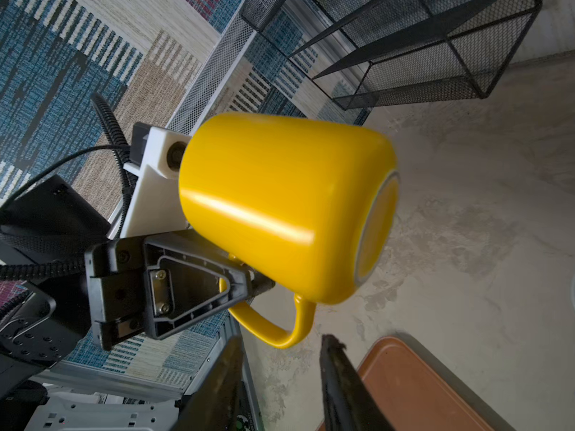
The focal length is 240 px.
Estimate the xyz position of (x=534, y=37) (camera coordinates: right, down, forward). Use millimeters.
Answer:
(359, -242, 358)

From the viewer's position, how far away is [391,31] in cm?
48.7

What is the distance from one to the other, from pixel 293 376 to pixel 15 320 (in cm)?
39.8

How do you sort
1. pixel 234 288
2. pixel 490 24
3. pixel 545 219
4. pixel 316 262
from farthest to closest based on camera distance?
pixel 490 24
pixel 545 219
pixel 234 288
pixel 316 262

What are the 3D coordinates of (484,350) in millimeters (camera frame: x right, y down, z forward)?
(210, 134, 265)

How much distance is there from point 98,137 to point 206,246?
1.740ft

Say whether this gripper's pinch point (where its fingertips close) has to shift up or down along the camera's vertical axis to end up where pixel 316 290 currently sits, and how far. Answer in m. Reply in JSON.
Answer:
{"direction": "up", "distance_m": 0.022}

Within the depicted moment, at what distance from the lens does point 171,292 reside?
16.5 centimetres

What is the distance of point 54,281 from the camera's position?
204mm

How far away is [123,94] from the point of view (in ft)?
1.68

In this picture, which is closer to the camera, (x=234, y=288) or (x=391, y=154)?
(x=391, y=154)

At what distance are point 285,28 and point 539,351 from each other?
0.70 m

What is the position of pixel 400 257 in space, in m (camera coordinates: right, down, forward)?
(0.179, 0.062, 0.391)

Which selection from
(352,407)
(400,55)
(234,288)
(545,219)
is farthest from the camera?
(400,55)

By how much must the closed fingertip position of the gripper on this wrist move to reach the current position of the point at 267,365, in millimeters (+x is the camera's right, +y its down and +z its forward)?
(-39, 249, 422)

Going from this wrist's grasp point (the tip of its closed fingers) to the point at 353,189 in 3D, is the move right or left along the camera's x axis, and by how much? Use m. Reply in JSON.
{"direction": "right", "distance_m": 0.026}

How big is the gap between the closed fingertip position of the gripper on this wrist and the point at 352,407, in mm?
39

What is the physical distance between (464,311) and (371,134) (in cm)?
30.0

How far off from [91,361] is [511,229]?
93.3 centimetres

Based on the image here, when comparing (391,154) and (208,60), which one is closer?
(391,154)

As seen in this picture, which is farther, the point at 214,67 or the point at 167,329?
the point at 214,67

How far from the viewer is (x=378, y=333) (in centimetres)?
36.2

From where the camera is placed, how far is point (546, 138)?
0.31 metres

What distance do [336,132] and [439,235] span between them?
0.34 m

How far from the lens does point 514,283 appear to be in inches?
10.66

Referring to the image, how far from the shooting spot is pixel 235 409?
8.2 cm

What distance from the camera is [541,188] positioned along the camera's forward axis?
0.29 metres
